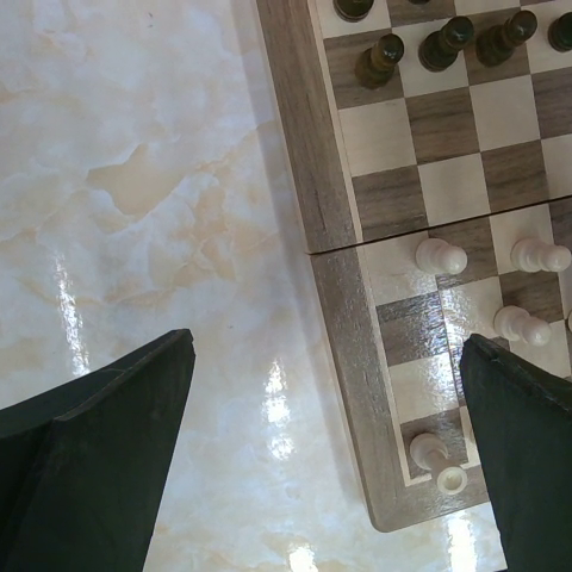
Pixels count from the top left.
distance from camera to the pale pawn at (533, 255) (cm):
20.7
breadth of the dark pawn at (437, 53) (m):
0.012
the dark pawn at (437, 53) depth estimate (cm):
19.2
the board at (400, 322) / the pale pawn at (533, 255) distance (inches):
2.6
